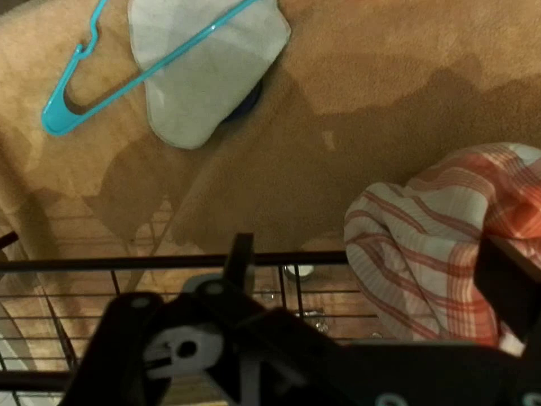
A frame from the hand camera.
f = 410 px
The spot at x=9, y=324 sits 649 millimeters from the camera.
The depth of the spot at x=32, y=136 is 573 millimeters.
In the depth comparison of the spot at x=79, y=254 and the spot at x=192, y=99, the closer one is the spot at x=192, y=99.
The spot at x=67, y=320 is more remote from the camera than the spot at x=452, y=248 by 315 millimeters.
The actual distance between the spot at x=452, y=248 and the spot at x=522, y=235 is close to 59 millimeters.
